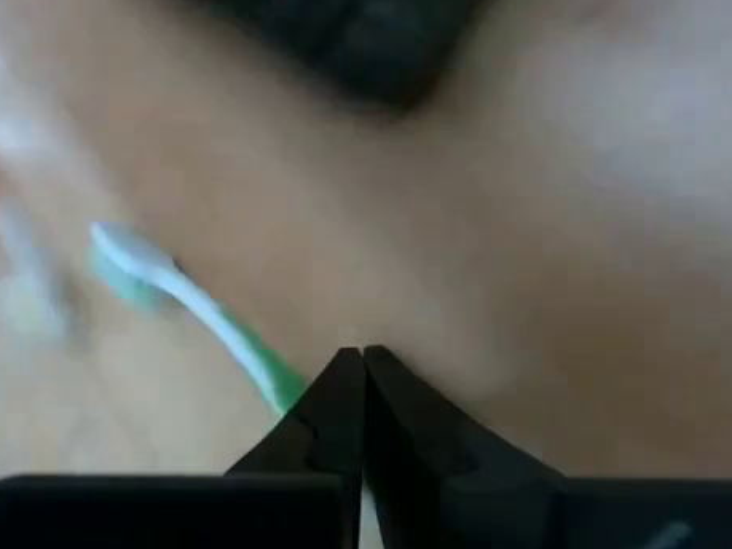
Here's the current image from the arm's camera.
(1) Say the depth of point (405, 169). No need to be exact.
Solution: That's 10 centimeters.
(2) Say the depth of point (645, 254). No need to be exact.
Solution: That's 8 centimeters.
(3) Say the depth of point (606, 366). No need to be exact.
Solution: That's 8 centimeters.
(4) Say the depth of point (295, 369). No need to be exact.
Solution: That's 11 centimeters.
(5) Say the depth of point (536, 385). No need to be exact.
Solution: That's 9 centimeters.
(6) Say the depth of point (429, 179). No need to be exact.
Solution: That's 10 centimeters.
